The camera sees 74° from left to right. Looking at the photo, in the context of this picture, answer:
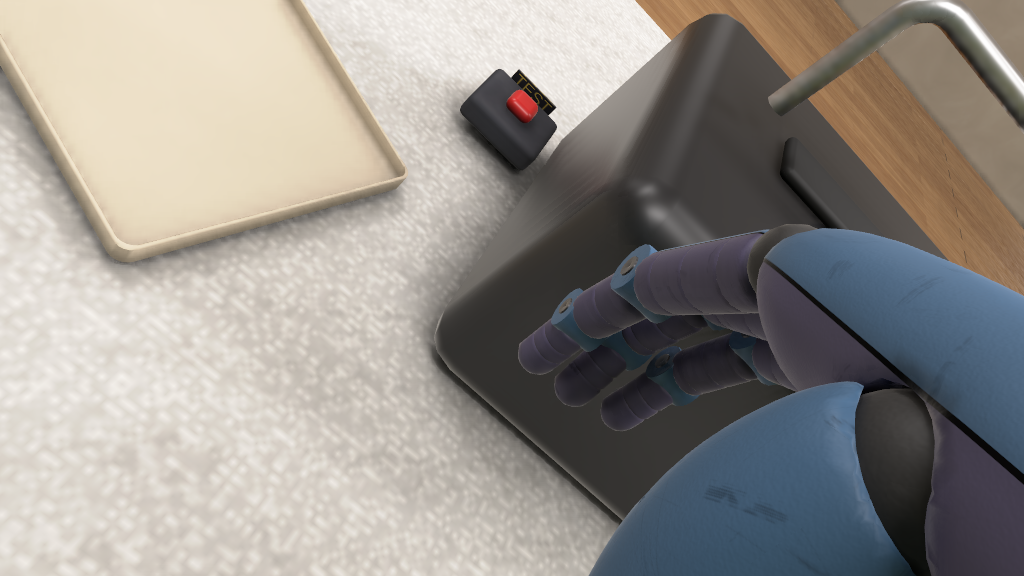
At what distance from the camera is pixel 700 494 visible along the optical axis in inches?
3.38

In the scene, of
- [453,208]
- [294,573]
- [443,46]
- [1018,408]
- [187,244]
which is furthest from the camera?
[443,46]

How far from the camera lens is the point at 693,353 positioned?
0.21 meters

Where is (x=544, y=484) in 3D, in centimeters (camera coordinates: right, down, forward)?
(2.4, 14.3, 49.6)

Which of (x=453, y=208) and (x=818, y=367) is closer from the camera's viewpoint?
(x=818, y=367)

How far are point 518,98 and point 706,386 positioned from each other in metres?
0.45

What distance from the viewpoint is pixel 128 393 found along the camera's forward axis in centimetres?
35.5

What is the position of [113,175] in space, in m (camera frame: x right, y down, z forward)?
(-0.232, -0.066, 0.397)

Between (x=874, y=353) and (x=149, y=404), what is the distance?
0.36m

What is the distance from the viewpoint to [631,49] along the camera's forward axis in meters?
0.92

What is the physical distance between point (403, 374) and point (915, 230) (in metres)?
0.44

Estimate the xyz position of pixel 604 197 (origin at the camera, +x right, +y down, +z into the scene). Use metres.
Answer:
(0.048, -0.047, 0.356)

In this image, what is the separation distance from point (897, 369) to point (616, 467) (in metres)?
0.40

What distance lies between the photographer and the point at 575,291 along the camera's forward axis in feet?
0.70

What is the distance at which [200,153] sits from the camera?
43.9 centimetres

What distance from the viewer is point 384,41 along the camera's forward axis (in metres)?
0.61

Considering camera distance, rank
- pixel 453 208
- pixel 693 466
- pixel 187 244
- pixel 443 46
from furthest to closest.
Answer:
pixel 443 46
pixel 453 208
pixel 187 244
pixel 693 466

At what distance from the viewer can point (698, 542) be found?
84 mm

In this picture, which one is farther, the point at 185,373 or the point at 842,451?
the point at 185,373

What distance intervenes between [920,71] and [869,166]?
228.1cm

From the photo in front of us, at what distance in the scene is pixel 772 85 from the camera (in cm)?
51.3

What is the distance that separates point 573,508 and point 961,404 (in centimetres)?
45.5

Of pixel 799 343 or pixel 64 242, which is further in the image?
pixel 64 242
